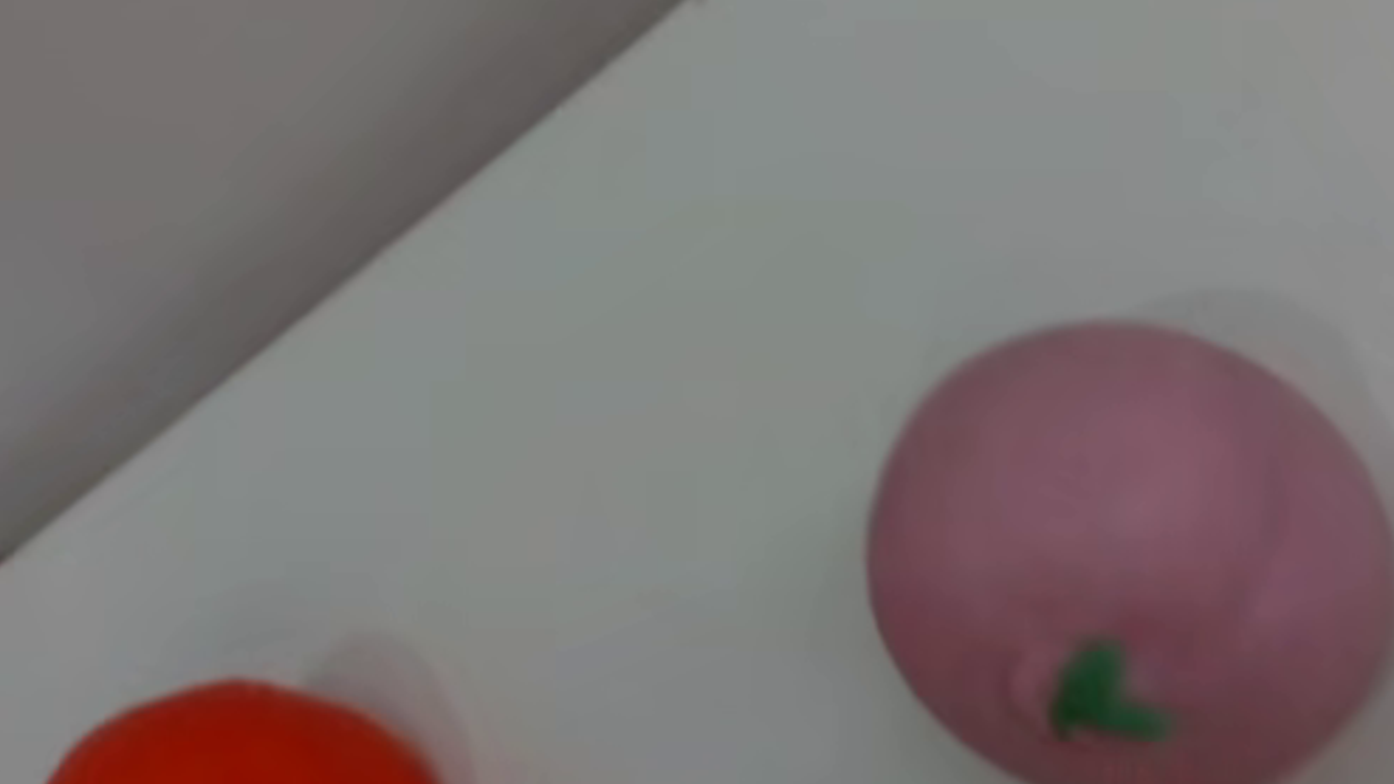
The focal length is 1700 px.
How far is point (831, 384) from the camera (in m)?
0.29
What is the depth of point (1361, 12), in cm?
24.3
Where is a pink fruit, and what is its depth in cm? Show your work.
Pixel: (1132, 565)
Endpoints: (905, 431), (1359, 704)
Span in the image = √((1359 − 905)² + (704 − 431)²) = 530 px
Real span ≈ 6.6 cm
Distance from the camera = focal length × real span ÷ span in the image = 1700 × 6.6 ÷ 530 = 21.2 cm
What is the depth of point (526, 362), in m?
0.35
